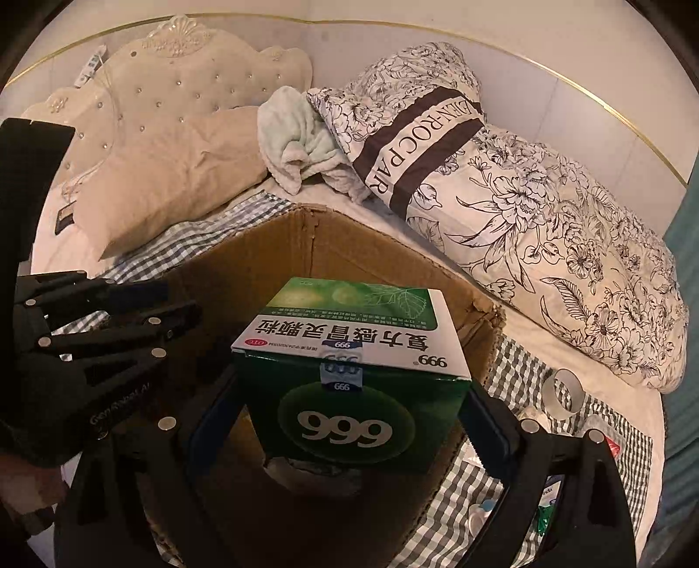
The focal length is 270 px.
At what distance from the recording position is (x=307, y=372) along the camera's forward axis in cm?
9.1

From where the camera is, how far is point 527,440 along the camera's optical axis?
0.199 ft

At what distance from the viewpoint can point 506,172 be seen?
38.3 centimetres

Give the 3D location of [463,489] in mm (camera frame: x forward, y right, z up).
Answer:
(224, 128, -220)

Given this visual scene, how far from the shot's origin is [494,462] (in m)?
0.065

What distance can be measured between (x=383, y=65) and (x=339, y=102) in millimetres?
292

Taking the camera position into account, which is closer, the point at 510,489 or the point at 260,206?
the point at 510,489

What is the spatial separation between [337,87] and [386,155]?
46.50 inches

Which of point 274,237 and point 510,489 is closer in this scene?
point 510,489

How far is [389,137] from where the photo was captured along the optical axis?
418 mm

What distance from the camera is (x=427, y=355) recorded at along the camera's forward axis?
94 mm

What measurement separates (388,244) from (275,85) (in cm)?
138.6

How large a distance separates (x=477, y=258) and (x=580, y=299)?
22.0cm

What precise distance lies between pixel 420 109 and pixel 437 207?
19.8cm

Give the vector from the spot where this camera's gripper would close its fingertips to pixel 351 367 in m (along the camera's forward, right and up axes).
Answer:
(-0.041, -0.001, 0.012)

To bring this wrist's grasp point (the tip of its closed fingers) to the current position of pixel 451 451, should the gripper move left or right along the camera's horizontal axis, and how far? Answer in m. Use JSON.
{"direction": "right", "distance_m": 0.055}

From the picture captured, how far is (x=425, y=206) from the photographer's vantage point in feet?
1.374

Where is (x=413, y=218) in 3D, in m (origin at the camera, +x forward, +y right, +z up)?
(0.453, 0.113, 0.132)

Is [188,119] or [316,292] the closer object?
[316,292]

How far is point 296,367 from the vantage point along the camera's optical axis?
0.297 feet

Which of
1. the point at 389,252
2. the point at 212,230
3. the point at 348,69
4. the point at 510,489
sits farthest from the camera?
the point at 348,69

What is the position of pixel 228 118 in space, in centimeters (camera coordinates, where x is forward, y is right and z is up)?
(53.2, -30.8, 44.7)

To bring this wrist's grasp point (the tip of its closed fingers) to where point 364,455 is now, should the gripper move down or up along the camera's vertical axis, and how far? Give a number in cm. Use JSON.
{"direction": "down", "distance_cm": 3.9}

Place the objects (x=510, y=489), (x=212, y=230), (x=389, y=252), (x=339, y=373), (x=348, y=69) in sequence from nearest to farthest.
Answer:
(x=510, y=489)
(x=339, y=373)
(x=389, y=252)
(x=212, y=230)
(x=348, y=69)

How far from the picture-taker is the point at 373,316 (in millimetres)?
116

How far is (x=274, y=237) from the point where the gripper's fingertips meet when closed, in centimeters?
17.5

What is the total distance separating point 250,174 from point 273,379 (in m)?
0.557
